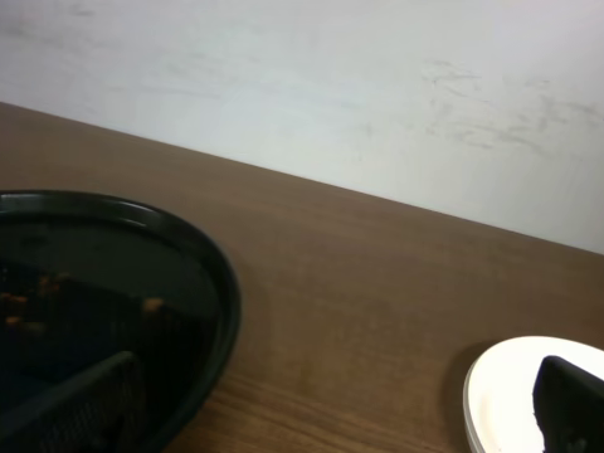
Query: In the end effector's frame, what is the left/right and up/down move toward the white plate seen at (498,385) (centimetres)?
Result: 12.4 right, 17.3 down
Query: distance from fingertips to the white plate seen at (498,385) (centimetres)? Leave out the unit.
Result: 26.9
